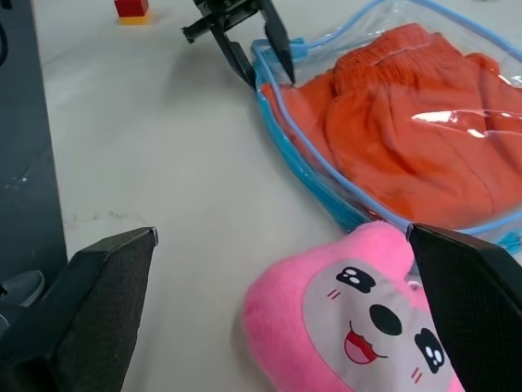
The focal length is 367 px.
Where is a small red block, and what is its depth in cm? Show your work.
Location: (129, 5)
Endpoints: (114, 3), (147, 3)
Size in pixels = 147 - 114 = 33 px
Real size ≈ 3.4 cm
Depth = focal length * real size / size in pixels = 367 * 3.4 / 33 = 37.8 cm
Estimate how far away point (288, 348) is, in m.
0.140
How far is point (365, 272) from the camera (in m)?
0.161
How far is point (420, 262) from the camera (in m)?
0.098
